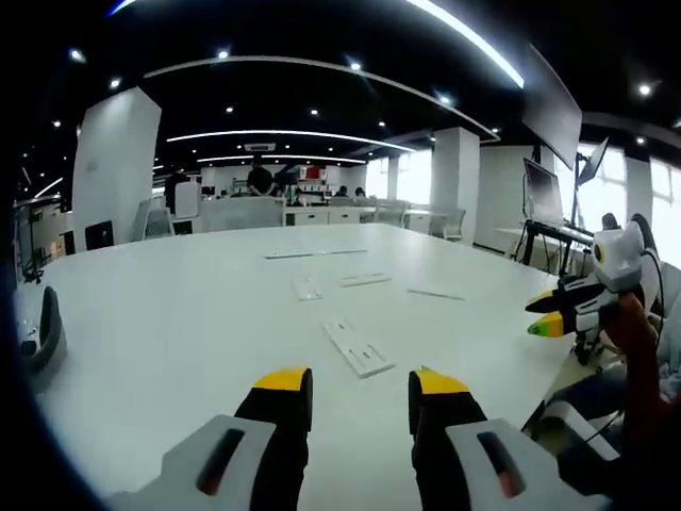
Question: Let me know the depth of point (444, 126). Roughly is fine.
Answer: 391cm

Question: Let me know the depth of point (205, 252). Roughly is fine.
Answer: 57cm

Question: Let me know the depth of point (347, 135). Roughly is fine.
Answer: 484cm

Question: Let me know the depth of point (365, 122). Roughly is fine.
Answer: 429cm

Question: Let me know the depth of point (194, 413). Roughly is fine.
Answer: 11cm

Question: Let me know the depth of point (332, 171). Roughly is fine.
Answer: 565cm

